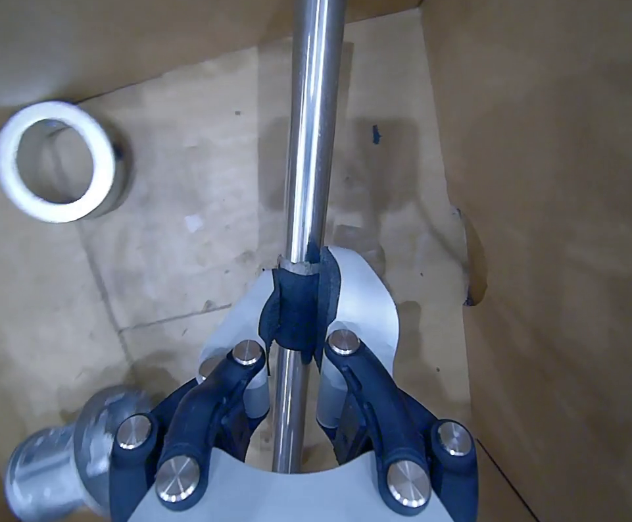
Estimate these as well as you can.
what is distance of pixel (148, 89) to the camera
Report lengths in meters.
about 0.503 meters
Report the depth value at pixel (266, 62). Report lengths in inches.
about 20.0 inches
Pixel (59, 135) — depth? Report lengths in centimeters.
about 49.9 centimeters
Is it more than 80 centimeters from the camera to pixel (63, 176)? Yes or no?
no
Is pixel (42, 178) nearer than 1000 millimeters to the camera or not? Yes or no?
yes
